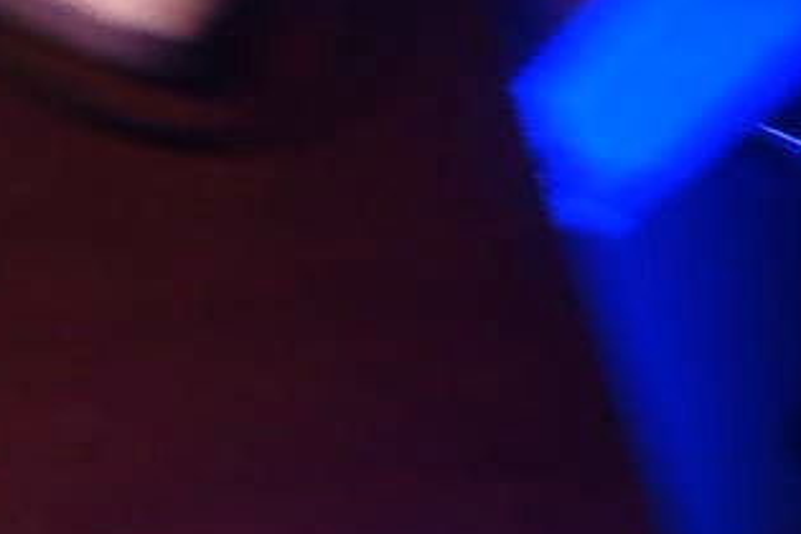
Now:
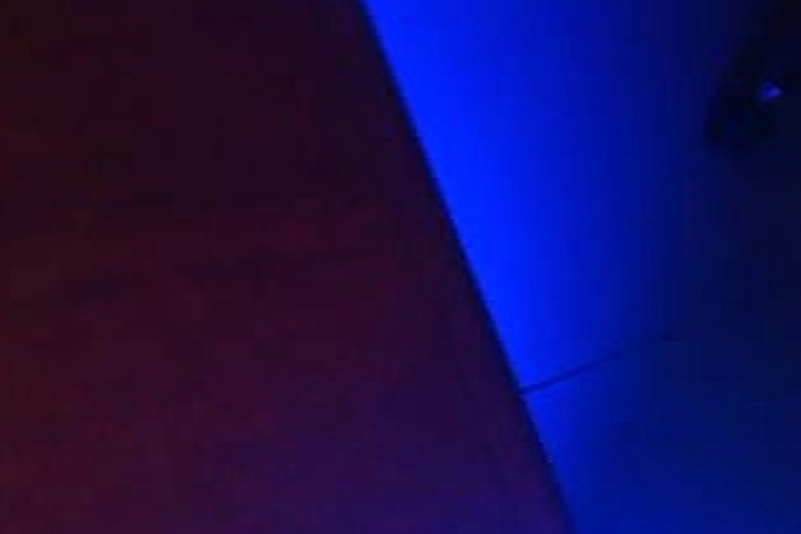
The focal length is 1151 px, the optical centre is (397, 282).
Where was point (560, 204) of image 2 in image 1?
hidden
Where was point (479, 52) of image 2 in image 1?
hidden
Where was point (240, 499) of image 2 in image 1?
out of view
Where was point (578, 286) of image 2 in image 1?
out of view
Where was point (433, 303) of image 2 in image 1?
out of view
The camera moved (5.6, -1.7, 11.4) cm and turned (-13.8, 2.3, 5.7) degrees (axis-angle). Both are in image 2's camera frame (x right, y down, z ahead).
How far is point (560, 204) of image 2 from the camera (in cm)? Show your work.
Same point in image 1: hidden, so can't triangulate
Estimated depth ≈ 125.2 cm
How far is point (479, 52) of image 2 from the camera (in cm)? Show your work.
Same point in image 1: hidden, so can't triangulate
Estimated depth ≈ 125.4 cm
